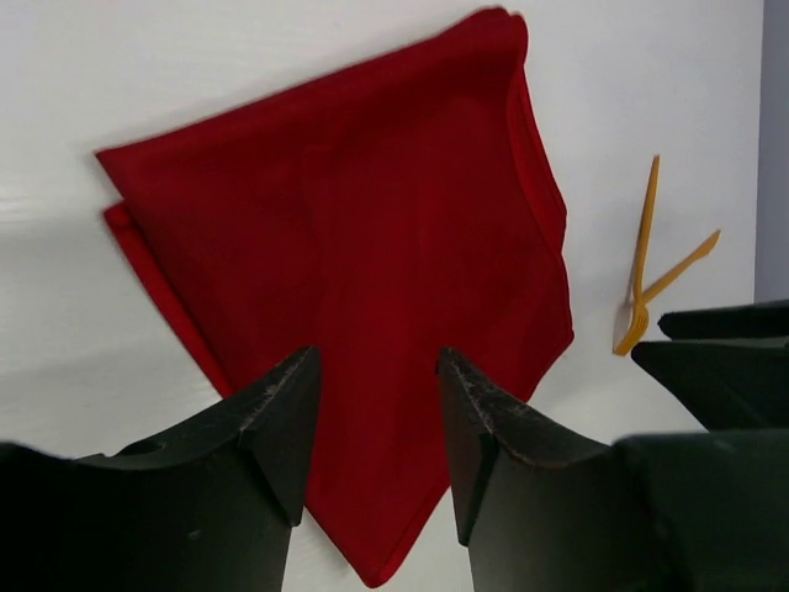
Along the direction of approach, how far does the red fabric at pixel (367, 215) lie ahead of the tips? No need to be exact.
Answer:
11 cm
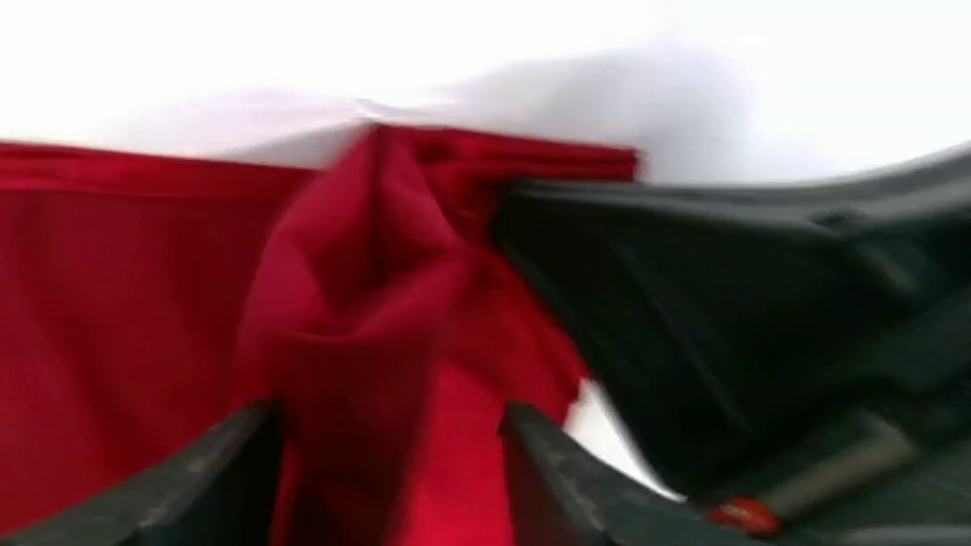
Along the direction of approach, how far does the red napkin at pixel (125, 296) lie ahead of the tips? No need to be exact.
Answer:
3 cm
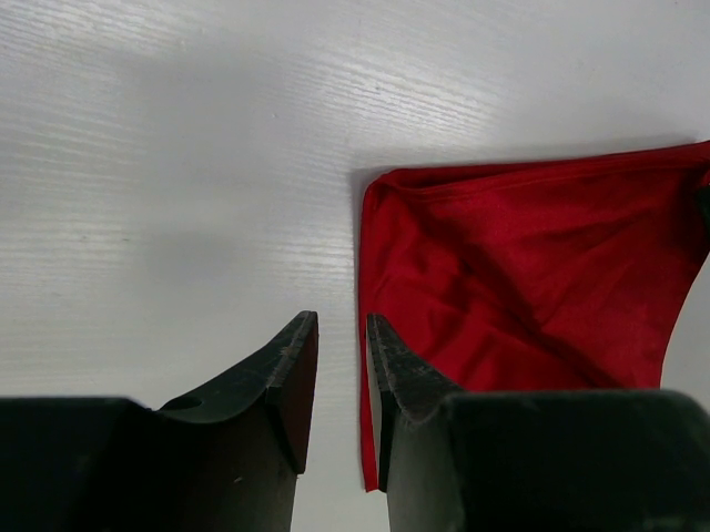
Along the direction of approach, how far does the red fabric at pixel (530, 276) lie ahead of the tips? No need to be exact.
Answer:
9 cm
